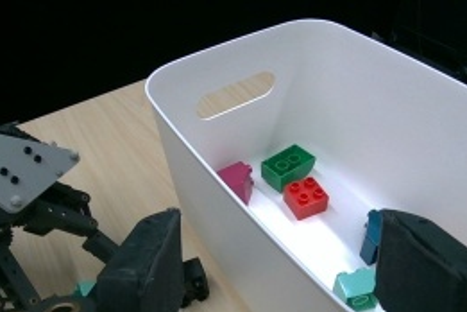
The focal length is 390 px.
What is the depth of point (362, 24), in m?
1.57
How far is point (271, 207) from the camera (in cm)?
38.5
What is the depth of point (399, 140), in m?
0.33
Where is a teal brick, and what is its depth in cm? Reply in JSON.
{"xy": [355, 286], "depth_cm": 29.1}
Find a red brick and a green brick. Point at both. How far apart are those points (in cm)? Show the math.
Red brick: at (305, 198), depth ≈ 36.7 cm
Green brick: at (288, 164), depth ≈ 39.6 cm
Offset in the image plane ≈ 3.7 cm
Depth offset = 39.6 - 36.7 = 2.9 cm
Distance = √(offset in the image plane² + depth offset²) = √(3.7² + 2.9²) = 4.7 cm
